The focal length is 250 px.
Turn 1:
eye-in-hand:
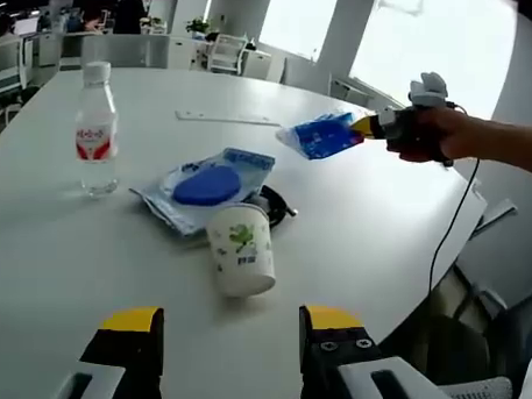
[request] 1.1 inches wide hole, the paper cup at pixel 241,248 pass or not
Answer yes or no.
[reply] no
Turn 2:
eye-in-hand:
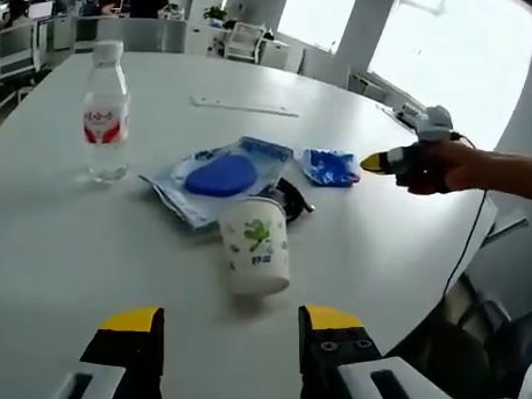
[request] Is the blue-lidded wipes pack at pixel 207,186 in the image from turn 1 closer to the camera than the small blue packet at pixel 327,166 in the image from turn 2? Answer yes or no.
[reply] yes
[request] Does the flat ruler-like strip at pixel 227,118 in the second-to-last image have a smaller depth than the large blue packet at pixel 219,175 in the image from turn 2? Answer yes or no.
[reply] no
